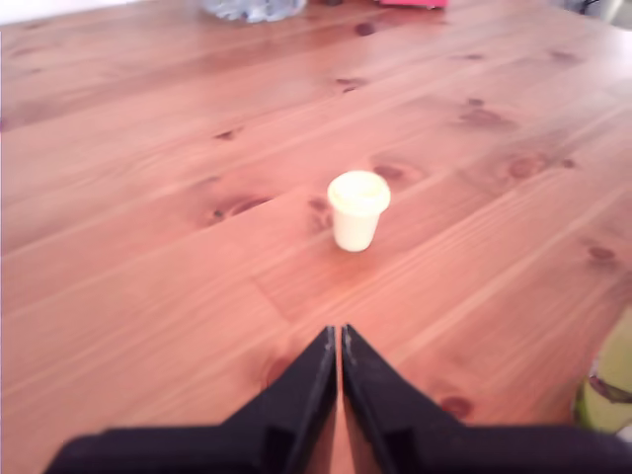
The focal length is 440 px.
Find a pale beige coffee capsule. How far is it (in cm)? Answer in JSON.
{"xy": [357, 210], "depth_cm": 25.3}
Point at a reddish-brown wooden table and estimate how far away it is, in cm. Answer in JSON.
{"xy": [148, 247], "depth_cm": 27.8}
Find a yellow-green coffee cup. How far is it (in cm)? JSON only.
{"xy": [608, 387], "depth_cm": 18.4}
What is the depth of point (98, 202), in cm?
30.5
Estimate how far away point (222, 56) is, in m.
0.477
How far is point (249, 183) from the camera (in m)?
0.328
